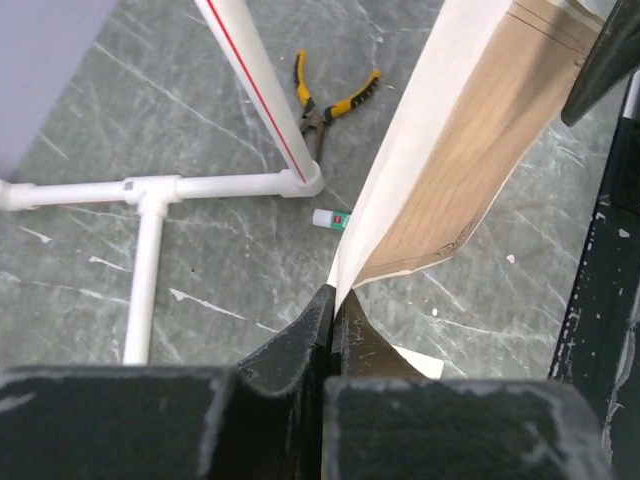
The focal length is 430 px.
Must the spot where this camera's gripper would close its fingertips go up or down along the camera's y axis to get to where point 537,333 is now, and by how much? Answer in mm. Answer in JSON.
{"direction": "down", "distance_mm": 83}

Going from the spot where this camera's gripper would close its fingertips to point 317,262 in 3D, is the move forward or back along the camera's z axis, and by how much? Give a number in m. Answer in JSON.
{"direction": "forward", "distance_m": 0.358}

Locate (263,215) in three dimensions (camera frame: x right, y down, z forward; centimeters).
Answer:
(-6.7, -3.0, 53.3)

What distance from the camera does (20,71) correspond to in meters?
0.57

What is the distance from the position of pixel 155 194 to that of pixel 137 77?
0.20 meters

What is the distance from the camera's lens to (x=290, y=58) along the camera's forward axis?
588 millimetres

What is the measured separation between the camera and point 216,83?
1.948ft

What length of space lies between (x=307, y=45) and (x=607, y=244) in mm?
454

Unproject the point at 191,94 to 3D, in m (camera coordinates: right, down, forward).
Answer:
(-0.171, -0.195, 0.595)

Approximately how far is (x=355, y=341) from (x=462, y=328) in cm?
40.7

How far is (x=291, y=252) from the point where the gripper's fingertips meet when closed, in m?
0.37

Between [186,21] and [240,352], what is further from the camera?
[186,21]

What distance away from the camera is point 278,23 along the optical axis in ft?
1.99

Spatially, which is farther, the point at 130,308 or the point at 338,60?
the point at 338,60

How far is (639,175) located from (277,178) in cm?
42.0

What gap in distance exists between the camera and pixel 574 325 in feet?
1.46

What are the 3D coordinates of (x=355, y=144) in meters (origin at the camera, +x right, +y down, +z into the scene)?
(0.045, -0.119, 0.540)

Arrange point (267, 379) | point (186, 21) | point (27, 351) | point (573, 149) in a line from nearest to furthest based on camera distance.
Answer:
point (267, 379) < point (573, 149) < point (27, 351) < point (186, 21)

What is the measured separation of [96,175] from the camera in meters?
0.58

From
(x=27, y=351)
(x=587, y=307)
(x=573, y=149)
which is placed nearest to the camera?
(x=587, y=307)

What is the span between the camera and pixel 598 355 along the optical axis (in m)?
0.43

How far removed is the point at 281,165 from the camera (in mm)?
547

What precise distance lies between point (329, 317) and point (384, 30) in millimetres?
564

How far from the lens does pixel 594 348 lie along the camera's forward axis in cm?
43.5

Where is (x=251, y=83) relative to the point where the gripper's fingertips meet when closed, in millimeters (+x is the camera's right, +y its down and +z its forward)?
(-53, -126, 151)

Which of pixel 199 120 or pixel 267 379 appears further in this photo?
pixel 199 120

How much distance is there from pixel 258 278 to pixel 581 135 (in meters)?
0.43
